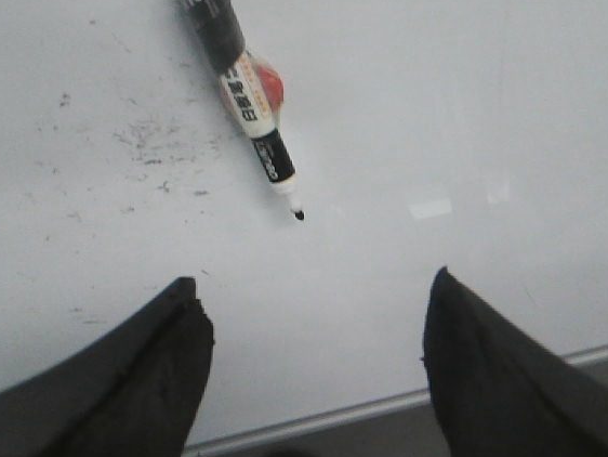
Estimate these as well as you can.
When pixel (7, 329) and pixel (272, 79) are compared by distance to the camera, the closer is pixel (272, 79).
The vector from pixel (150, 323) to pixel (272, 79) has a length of 17.5cm.
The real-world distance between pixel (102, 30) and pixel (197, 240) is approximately 12.4cm.
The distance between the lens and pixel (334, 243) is 32.6cm.
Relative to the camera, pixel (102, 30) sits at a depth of 23.8cm.
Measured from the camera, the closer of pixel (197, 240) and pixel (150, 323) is pixel (150, 323).
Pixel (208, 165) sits 28.4cm from the camera.
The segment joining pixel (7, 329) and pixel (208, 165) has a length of 16.4cm.
